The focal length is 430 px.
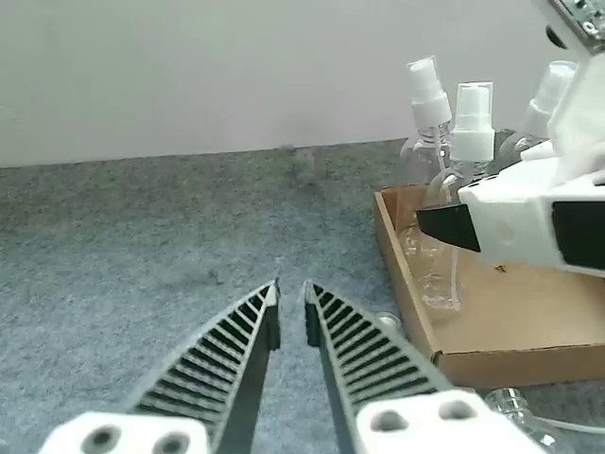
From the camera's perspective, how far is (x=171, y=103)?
454 millimetres

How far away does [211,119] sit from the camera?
1.521ft

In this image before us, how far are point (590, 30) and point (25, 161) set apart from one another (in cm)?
54.5

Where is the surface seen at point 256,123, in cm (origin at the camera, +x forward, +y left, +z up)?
(46.6, 4.9, 11.3)

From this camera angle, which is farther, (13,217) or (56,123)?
(56,123)

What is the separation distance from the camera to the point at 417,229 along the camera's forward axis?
1.140 feet

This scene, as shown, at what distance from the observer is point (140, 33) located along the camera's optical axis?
0.412m

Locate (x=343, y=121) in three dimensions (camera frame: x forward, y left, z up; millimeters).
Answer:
(463, -45, 114)

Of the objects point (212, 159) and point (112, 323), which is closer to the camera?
point (112, 323)

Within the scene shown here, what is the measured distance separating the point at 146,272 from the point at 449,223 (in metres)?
0.238

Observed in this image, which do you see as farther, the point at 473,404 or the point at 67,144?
the point at 67,144

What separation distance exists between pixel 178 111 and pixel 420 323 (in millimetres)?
346

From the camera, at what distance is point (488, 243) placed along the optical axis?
19.5 cm

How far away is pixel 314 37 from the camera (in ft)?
1.352

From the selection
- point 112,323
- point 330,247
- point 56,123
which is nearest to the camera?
point 112,323

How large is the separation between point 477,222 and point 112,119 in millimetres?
409

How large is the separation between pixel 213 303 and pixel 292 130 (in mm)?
233

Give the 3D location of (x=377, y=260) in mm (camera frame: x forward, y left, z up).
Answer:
(332, -59, -26)

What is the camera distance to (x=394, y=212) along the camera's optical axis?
342 mm

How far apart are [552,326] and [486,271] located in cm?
5.6

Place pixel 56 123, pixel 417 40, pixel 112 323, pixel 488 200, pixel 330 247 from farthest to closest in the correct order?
pixel 56 123, pixel 417 40, pixel 330 247, pixel 112 323, pixel 488 200

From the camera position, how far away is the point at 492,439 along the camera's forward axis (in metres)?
0.070

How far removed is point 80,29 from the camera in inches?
16.13
